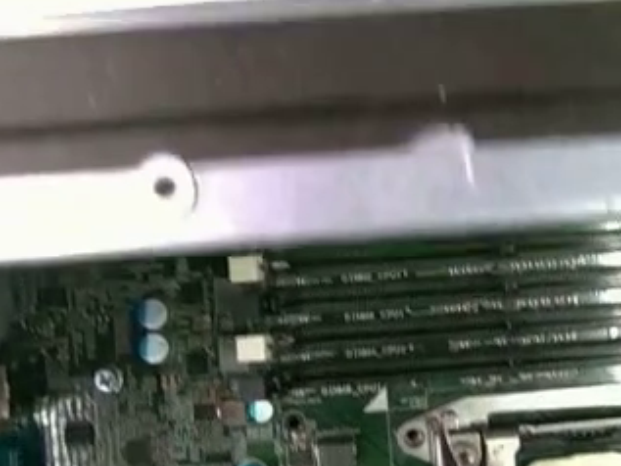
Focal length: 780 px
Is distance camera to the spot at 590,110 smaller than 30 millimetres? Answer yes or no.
No.
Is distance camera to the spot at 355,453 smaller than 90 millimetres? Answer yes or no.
No.
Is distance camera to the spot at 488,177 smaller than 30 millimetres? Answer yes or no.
No.
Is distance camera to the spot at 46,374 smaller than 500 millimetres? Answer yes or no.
Yes.
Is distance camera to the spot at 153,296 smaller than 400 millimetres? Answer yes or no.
Yes.
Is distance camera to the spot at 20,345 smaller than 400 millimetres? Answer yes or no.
Yes.
